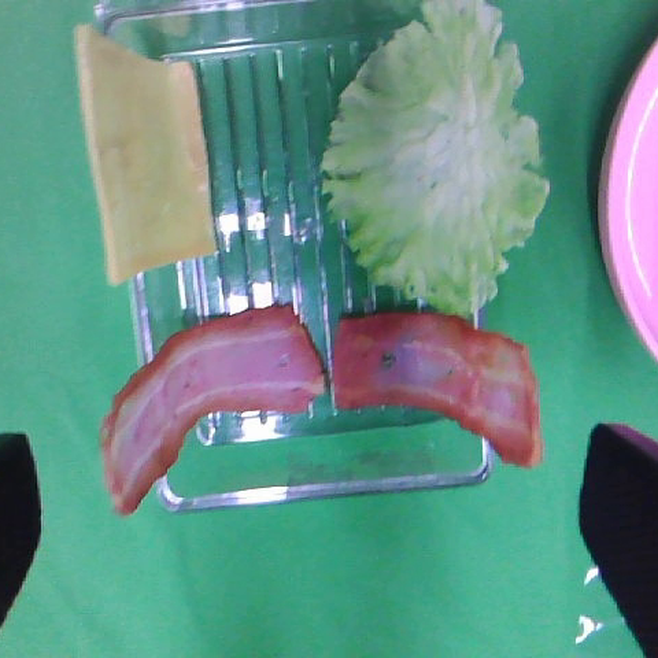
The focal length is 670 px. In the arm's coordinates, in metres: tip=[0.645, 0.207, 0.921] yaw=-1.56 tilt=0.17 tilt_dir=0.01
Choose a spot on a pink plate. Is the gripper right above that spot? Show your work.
Pink plate: pixel (655, 172)
Going straight down, the gripper lands at: (302, 291)
Offset right in the image ≈ 0.151 m
Offset up in the image ≈ 0.055 m
Image right, in the arm's axes = (cos(yaw), sin(yaw)) = (cos(-1.56), sin(-1.56)) = (0.011, -1.000)
Image up, in the arm's axes = (-sin(yaw), cos(yaw)) = (1.000, 0.011)
Move = offset right * image right + offset up * image up = 0.151 * (0.011, -1.000) + 0.055 * (1.000, 0.011) = (0.057, -0.150) m
Goal = tip + move = (0.645, 0.207) + (0.057, -0.150) = (0.702, 0.057) m
Distance to move = sqrt(0.057^2 + (-0.150)^2) = 0.160 m
Lined up (within 0.02 m)? 0.160 >= 0.02, so no
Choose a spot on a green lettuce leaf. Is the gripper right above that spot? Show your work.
Green lettuce leaf: pixel (436, 185)
Going straight down, the gripper lands at: (302, 291)
Offset right in the image ≈ 0.052 m
Offset up in the image ≈ 0.048 m
Image right, in the arm's axes = (cos(yaw), sin(yaw)) = (cos(-1.56), sin(-1.56)) = (0.011, -1.000)
Image up, in the arm's axes = (-sin(yaw), cos(yaw)) = (1.000, 0.011)
Move = offset right * image right + offset up * image up = 0.052 * (0.011, -1.000) + 0.048 * (1.000, 0.011) = (0.049, -0.051) m
Goal = tip + move = (0.645, 0.207) + (0.049, -0.051) = (0.694, 0.156) m
Distance to move = sqrt(0.049^2 + (-0.051)^2) = 0.071 m
Lined up (within 0.02 m)? 0.071 >= 0.02, so no
